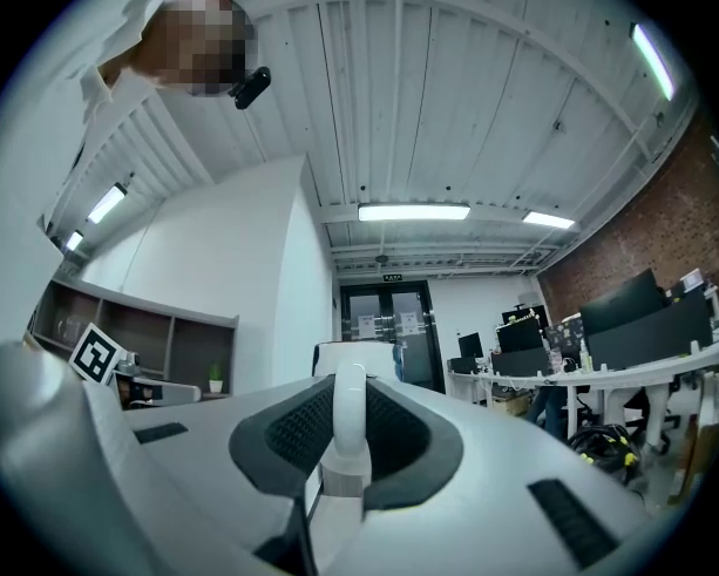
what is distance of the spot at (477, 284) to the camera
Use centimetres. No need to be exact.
354 cm, roughly.
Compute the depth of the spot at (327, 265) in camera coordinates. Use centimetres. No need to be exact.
Roughly 234 cm.
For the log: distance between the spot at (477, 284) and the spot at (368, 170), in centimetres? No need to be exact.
Looks like 337 cm.
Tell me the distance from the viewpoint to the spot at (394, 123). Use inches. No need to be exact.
About 40 in from the camera.
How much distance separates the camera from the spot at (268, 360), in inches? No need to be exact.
28 in, roughly.
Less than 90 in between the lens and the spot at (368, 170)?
Yes.
